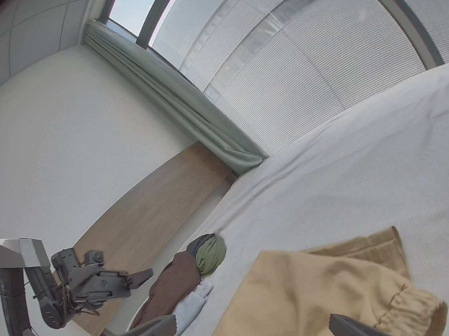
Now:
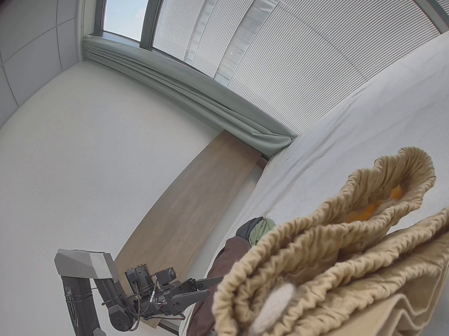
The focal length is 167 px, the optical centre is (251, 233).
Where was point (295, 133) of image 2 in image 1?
[267, 154]
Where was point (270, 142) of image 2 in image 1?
[241, 159]
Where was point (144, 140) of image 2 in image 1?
[116, 138]
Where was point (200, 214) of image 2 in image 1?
[158, 222]
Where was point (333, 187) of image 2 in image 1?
[284, 210]
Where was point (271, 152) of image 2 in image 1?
[241, 170]
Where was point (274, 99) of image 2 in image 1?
[251, 118]
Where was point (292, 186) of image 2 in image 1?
[249, 205]
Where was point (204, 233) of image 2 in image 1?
[159, 244]
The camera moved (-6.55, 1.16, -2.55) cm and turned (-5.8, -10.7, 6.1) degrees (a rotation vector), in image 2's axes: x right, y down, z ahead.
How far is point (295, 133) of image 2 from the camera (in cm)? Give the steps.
Match in image 1: (267, 154)
Lens distortion: too large to triangulate
Depth by eye ≈ 112.2 cm
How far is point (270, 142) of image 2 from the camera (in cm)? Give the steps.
Match in image 1: (241, 159)
Lens distortion: too large to triangulate
Depth by eye ≈ 116.0 cm
